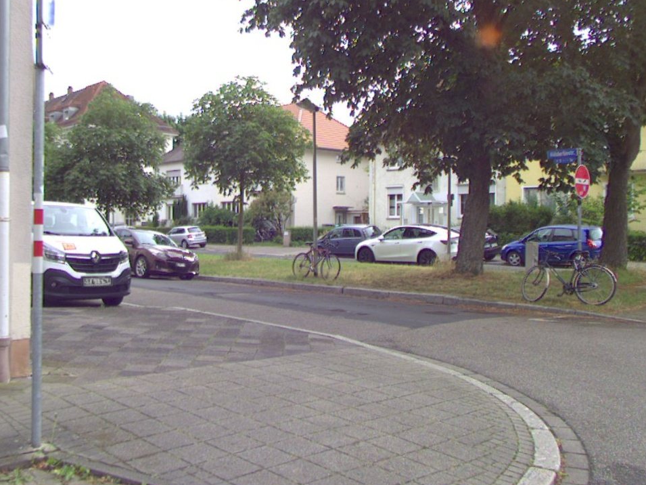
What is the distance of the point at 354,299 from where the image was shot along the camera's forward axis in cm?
1359

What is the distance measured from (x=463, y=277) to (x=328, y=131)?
37.7 meters

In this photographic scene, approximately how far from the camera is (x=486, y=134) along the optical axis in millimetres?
14313

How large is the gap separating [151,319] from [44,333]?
2.02 metres

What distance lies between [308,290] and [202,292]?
2821 mm

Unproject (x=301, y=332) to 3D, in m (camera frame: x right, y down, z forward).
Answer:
(-0.31, 1.16, 9.11)

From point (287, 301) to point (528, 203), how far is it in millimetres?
25505

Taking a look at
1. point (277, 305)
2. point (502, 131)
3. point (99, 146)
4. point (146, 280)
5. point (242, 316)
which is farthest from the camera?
point (99, 146)

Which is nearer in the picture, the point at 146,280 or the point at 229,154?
the point at 146,280

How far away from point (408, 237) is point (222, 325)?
672 inches

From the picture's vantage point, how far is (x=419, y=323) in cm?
1034

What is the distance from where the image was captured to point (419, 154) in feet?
66.1

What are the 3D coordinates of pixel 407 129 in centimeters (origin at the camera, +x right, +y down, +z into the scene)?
(204, -270, 1702)

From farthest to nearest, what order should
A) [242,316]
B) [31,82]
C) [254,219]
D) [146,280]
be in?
1. [254,219]
2. [146,280]
3. [242,316]
4. [31,82]

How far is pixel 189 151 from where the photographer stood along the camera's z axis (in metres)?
23.5

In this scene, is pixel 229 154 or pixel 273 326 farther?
pixel 229 154

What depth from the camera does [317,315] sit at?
11212 mm

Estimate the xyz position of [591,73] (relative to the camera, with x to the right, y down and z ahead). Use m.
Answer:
(5.93, -3.65, 15.94)

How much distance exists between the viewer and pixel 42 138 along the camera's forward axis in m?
38.0

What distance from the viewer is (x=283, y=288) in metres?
16.3

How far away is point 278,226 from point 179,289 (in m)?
35.0

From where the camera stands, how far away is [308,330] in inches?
365

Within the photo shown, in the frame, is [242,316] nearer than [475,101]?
Yes
